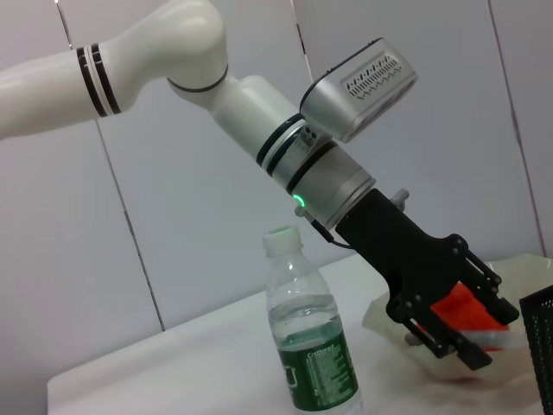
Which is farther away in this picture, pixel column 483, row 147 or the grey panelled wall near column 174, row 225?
The grey panelled wall near column 174, row 225
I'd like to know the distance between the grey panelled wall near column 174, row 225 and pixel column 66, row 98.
47.3 centimeters
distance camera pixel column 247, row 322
79.8 centimeters
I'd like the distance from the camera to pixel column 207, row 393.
59.0 centimeters
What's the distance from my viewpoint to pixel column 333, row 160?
41.9 centimeters
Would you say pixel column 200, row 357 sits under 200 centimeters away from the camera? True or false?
True
